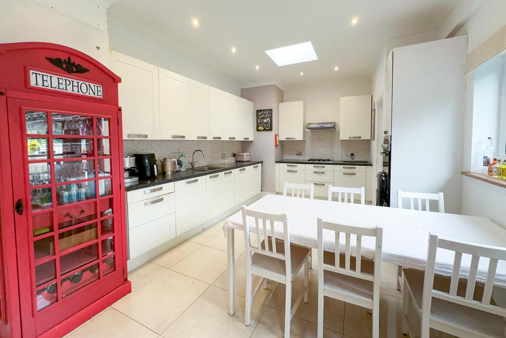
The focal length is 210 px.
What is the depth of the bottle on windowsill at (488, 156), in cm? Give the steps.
Edge pixels: (489, 136), (489, 175)
Actual size: about 34.4 cm
Size in the image = 175 - 136 = 39 px
Distance = focal length * actual size / size in the image = 210 * 34.4 / 39 = 185.2 cm
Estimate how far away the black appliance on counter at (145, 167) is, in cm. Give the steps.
Edge pixels: (145, 153), (145, 179)
Actual size: about 32.2 cm
Size in the image = 179 - 153 = 26 px
Distance = focal length * actual size / size in the image = 210 * 32.2 / 26 = 260.1 cm
